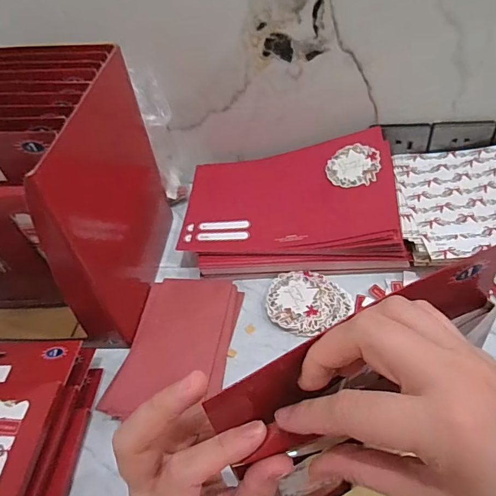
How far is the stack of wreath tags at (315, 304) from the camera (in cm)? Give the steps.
Endpoints: (264, 304), (355, 304)
True span ≈ 10.9 cm
Span in the image = 355 - 264 = 91 px
Focal length ≈ 430 px
Depth = focal length · true span / span in the image = 430 · 10.9 / 91 = 51.5 cm
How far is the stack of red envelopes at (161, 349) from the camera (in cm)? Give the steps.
Endpoints: (188, 279), (123, 419)
True span ≈ 17.6 cm
Span in the image = √((188 - 123)² + (419 - 279)²) = 154 px
Depth = focal length · true span / span in the image = 430 · 17.6 / 154 = 49.1 cm
